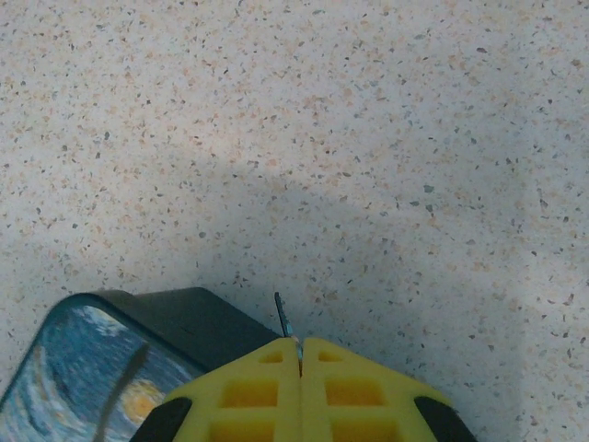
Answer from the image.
Query: Tell me if point (x=467, y=109) is farther away than point (x=127, y=81). Format: JSON
Result: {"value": false}
Query: From this vantage point, how far off is the tiny silvery-grey key near (x=283, y=318), in metres? Format: JSON
Result: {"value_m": 0.164}
Query: Report the depth value at point (x=409, y=181). Give it in metres. Format: JSON
Result: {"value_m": 0.165}
Query: how far is it point (x=127, y=81) to the tiny silvery-grey key near (x=283, y=318)
Give it in metres. Format: JSON
Result: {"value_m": 0.153}
Query: Depth of point (x=565, y=46) from the viewer, in metres? Format: JSON
Result: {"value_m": 0.159}
Query: From where this photo was taken, how far away is point (x=328, y=41), in metres? Format: JSON
Result: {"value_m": 0.179}
